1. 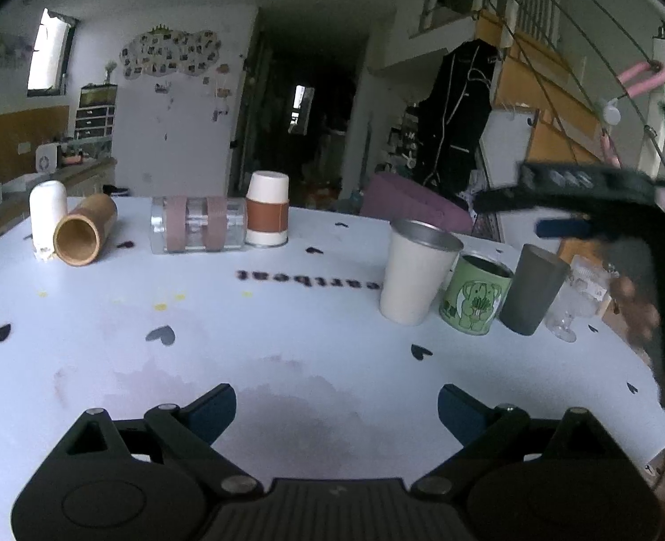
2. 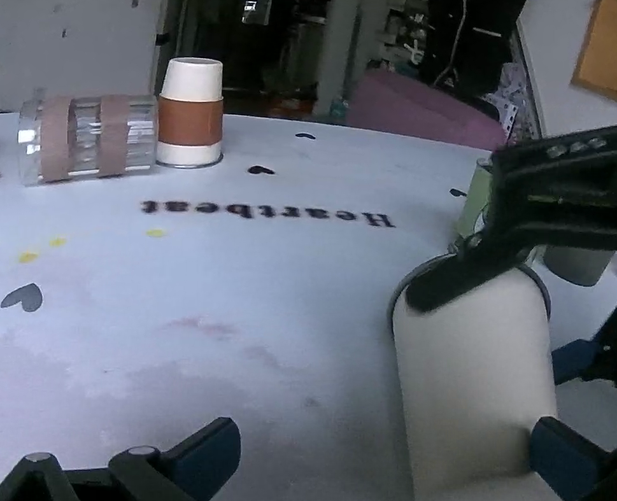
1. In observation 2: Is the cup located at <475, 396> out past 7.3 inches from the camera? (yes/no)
No.
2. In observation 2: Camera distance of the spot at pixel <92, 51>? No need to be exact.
94 inches.
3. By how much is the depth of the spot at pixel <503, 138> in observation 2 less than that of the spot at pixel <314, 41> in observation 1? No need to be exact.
79 inches.
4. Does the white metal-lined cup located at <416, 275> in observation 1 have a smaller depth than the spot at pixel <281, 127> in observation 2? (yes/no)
Yes.
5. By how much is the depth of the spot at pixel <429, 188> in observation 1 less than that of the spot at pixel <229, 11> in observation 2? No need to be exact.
104 inches.
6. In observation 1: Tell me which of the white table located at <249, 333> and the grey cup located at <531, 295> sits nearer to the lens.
The white table.
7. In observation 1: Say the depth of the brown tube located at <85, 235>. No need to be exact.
14 inches.
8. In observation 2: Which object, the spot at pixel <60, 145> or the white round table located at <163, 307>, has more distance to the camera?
The spot at pixel <60, 145>.
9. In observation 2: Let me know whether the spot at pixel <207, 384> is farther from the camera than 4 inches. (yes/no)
Yes.
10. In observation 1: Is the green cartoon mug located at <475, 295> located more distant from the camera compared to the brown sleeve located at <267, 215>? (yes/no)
No.
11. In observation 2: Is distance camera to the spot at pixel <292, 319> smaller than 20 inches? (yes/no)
Yes.
